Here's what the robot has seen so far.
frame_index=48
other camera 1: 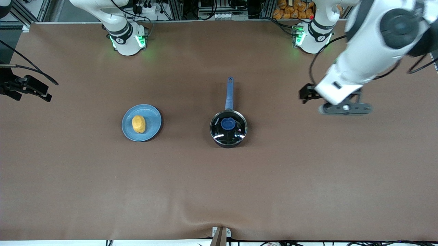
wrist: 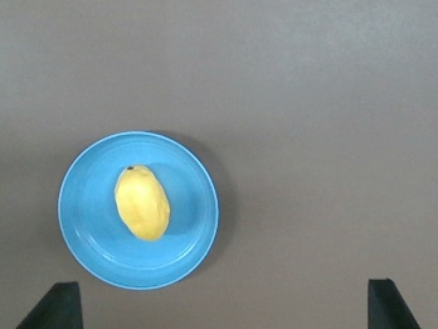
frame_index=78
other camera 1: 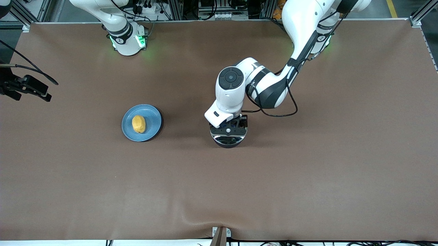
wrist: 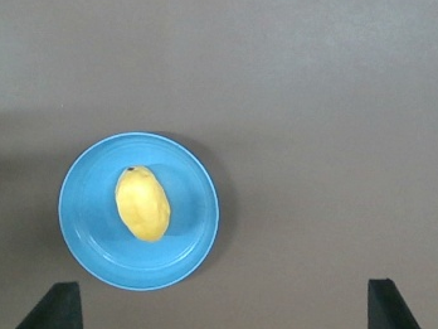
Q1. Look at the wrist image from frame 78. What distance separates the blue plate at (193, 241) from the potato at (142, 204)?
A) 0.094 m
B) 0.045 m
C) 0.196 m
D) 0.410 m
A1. A)

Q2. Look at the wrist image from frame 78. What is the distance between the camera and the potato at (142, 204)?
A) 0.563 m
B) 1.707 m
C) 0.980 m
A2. A)

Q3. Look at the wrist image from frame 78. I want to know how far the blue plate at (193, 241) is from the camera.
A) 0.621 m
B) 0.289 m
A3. A)

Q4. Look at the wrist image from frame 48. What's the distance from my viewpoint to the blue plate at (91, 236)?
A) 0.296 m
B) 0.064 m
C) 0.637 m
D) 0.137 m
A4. C)

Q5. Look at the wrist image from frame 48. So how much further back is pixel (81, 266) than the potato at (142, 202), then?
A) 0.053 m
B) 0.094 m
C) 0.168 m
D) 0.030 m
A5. B)

